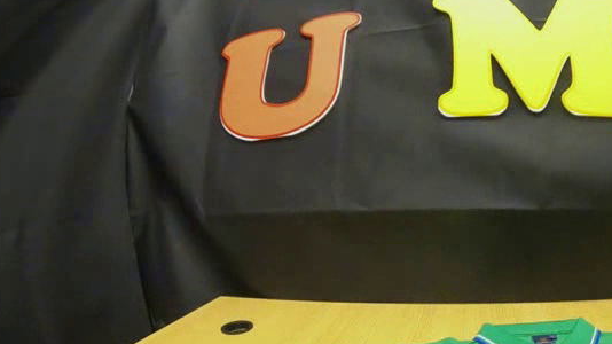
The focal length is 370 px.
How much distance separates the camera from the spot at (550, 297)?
0.445m

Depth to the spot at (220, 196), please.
0.719m

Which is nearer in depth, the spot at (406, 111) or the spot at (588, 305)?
the spot at (588, 305)

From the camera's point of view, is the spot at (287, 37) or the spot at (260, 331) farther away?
the spot at (287, 37)

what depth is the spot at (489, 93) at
0.526m

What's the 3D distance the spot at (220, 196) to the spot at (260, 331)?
0.324m

